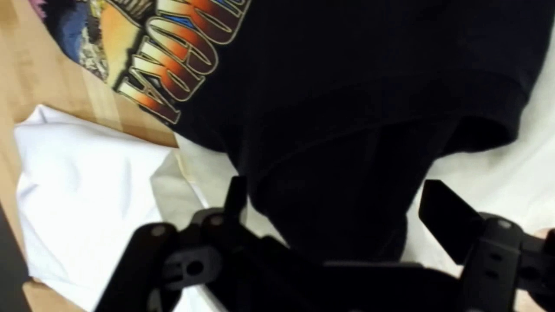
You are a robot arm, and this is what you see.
Prompt: What's the z-distance of the white cloth at pixel (86, 186) from the camera in cm?
Response: 30.4

Prompt: closer to camera: point (168, 270) or point (13, 276)?
Response: point (168, 270)

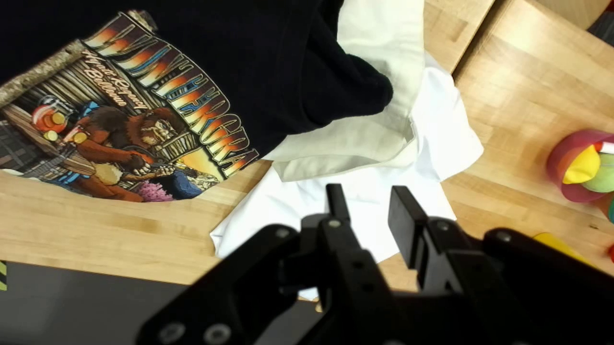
Prompt: What's the z-distance of the white cloth at pixel (297, 203) from the camera in cm?
Response: 50.5

Prompt: closer to camera: the cream cloth at pixel (364, 139) or the black garment at pixel (250, 62)?
Response: black garment

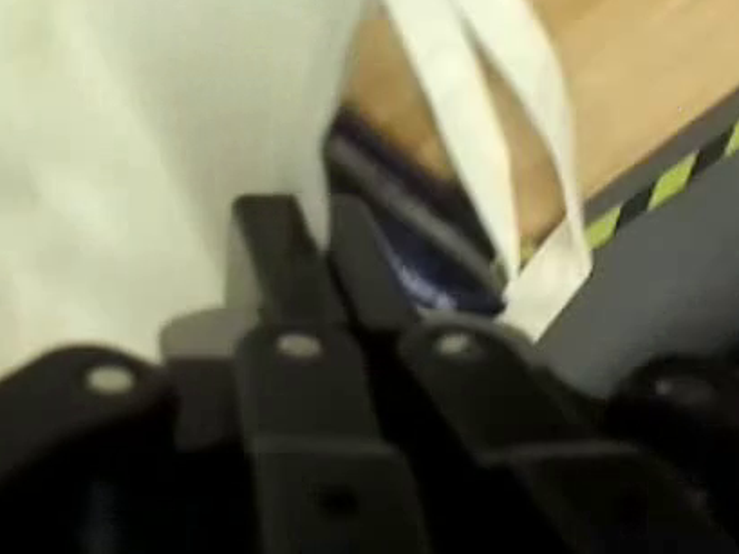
Prompt: What's the z-distance of point (203, 323) from the camera in cm?
Response: 15.0

Prompt: closer to camera: point (615, 42) or point (114, 302)?
Response: point (114, 302)

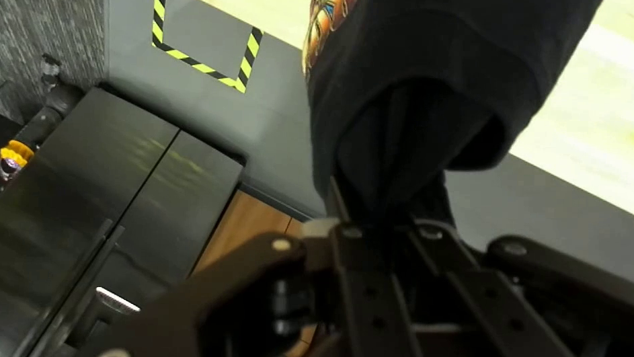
Prompt: What's the z-distance of point (616, 260) from the camera in cm?
Response: 220.3

Prompt: closer to camera: the hem at pixel (438, 44) or point (195, 124)?
Response: hem at pixel (438, 44)

